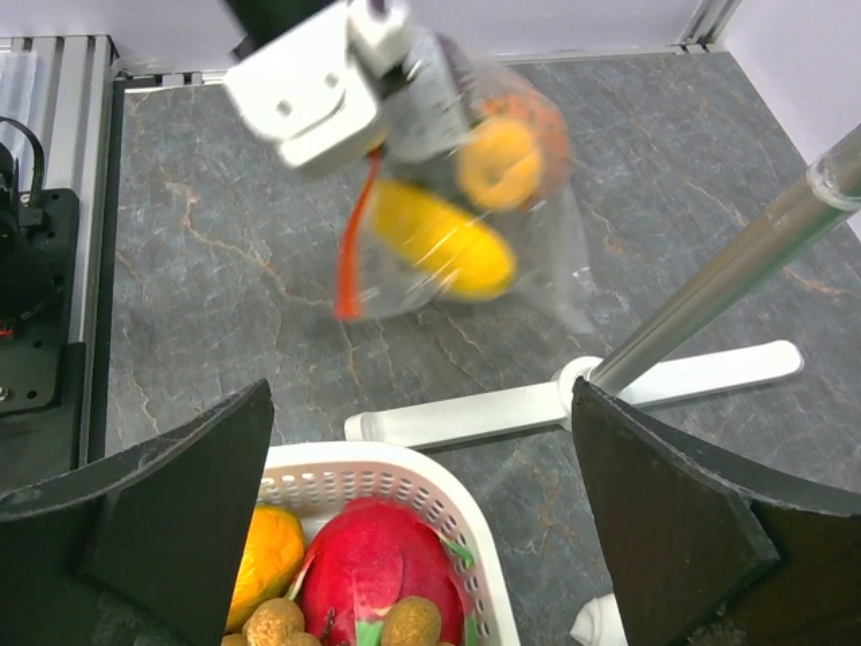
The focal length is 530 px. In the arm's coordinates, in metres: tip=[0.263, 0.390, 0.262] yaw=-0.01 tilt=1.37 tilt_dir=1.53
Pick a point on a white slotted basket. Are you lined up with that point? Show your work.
White slotted basket: pixel (312, 478)
Spot straight below the gripper: (386, 506)
Error right in the picture ≈ -0.043 m
Error up in the picture ≈ 0.016 m
Picture right, in the arm's axes = (cos(yaw), sin(yaw)) = (cos(-0.01), sin(-0.01)) = (1.000, -0.010)
Picture up, in the arm's axes = (-sin(yaw), cos(yaw)) = (0.010, 1.000)
Move = error right × picture right + error up × picture up = -0.043 × (1.000, -0.010) + 0.016 × (0.010, 1.000) = (-0.043, 0.016) m
Target = tip + move = (0.263, 0.390) + (-0.043, 0.016) = (0.220, 0.406) m
Length of the move = √((-0.043)² + 0.016²) = 0.046 m
Lined up (within 0.02 m)? 0.046 ≥ 0.02, so no
